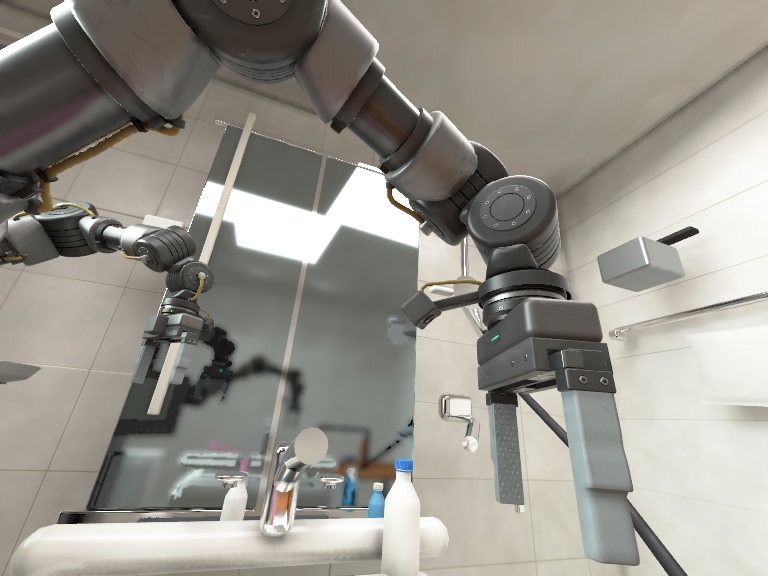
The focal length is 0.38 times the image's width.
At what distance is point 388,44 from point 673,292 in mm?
1778

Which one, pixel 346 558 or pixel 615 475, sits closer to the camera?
pixel 615 475

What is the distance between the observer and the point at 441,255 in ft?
5.810

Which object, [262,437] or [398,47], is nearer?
[262,437]

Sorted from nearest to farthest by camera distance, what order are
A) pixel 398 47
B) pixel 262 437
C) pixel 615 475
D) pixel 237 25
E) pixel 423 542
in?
1. pixel 615 475
2. pixel 237 25
3. pixel 423 542
4. pixel 262 437
5. pixel 398 47

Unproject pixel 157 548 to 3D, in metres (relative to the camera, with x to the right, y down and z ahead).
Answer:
(-0.314, 0.362, 0.438)

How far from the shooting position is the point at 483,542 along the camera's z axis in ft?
4.293

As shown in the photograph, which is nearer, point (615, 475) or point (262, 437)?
point (615, 475)

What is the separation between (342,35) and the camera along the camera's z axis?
0.224 meters

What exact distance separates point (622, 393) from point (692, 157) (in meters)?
1.217

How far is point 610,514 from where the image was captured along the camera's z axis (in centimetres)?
14.6

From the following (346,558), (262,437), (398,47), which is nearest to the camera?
(346,558)

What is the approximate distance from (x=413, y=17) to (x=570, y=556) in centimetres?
246.9

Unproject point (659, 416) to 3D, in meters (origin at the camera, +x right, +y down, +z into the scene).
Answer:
(1.275, 0.595, 1.462)

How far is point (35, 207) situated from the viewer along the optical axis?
247 millimetres

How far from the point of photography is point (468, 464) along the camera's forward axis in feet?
4.602

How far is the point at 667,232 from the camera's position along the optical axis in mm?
1581

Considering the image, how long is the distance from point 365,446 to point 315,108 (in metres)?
1.054

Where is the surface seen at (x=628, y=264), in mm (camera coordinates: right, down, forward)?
(994, -96, 1284)

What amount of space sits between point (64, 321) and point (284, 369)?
78.1 centimetres

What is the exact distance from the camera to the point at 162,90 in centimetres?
21.1

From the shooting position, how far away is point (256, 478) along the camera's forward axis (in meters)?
0.930

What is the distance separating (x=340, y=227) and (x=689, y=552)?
194.2cm
